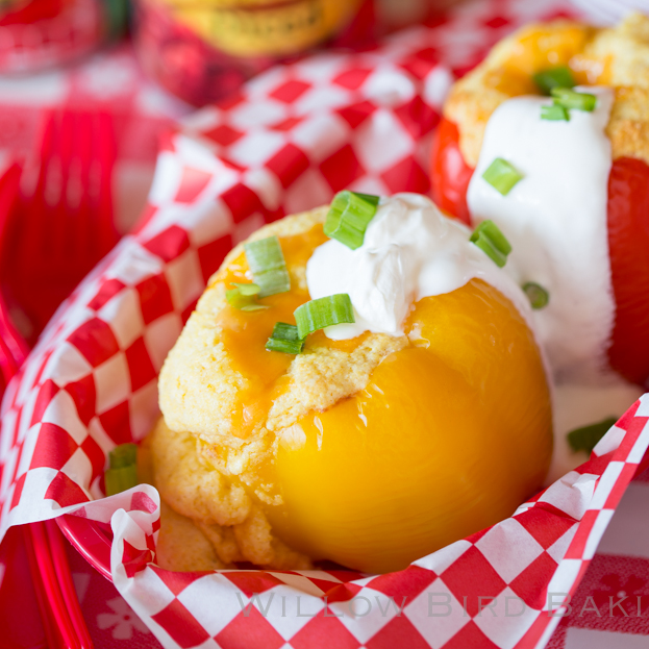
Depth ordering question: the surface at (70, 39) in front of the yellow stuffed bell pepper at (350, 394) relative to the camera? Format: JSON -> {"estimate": false}
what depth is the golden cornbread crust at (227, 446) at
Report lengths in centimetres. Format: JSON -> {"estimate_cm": 43.3}
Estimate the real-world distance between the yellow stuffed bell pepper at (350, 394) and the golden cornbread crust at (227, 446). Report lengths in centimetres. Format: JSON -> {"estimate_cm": 3.2}
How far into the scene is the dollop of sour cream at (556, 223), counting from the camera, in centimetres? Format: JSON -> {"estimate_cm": 46.2}
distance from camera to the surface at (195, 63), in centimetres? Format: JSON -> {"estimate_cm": 58.0}
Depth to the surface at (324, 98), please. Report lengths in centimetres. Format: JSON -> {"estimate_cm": 56.4}
